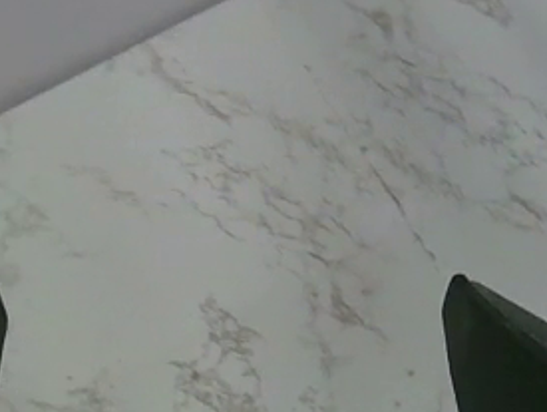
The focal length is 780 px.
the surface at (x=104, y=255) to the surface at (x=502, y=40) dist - 34.3 centimetres
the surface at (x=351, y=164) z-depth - 58.1 centimetres
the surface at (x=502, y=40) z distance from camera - 60.7 centimetres
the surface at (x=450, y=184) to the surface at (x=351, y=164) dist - 7.3 centimetres
